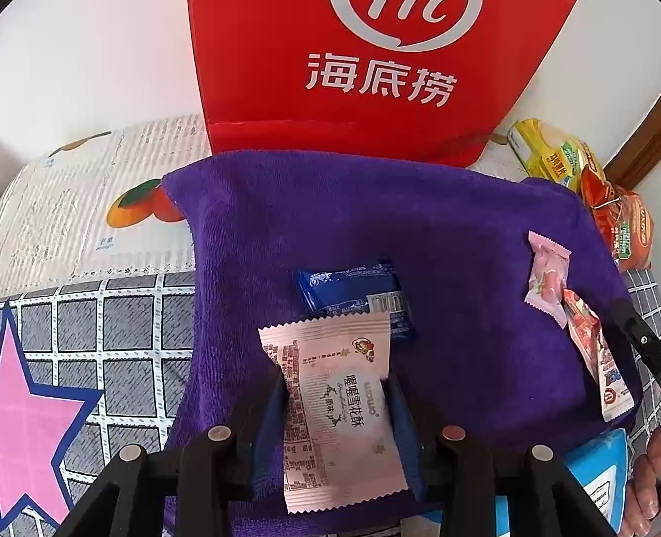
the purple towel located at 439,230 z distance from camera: 20.9 cm.
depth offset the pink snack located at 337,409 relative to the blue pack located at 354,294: -6.2 cm.
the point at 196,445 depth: 6.5 cm.
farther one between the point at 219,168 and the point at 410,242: The point at 410,242.
